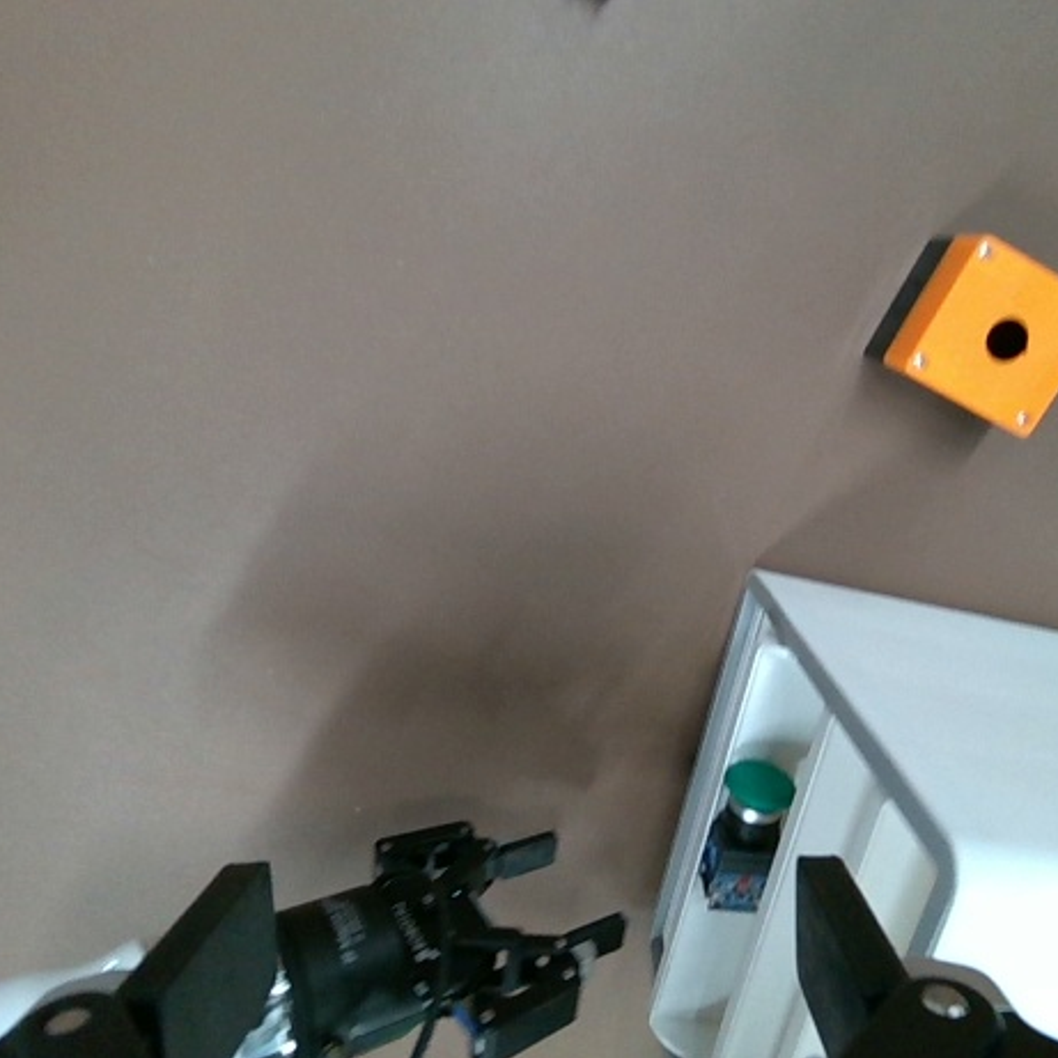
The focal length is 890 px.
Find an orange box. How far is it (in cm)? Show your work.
Position in the image: (992, 336)
Endpoints: (955, 403), (1037, 265)
Apparent size = sqrt((1037 - 955)**2 + (403 - 265)**2) = 161 px
Real size ~ 7.3 cm
Depth = focal length * real size / apparent size = 890 * 7.3 / 161 = 40.4 cm
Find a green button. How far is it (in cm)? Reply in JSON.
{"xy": [758, 783], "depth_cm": 45.7}
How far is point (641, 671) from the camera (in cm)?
55.1
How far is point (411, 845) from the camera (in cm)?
43.4
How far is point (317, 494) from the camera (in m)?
0.505
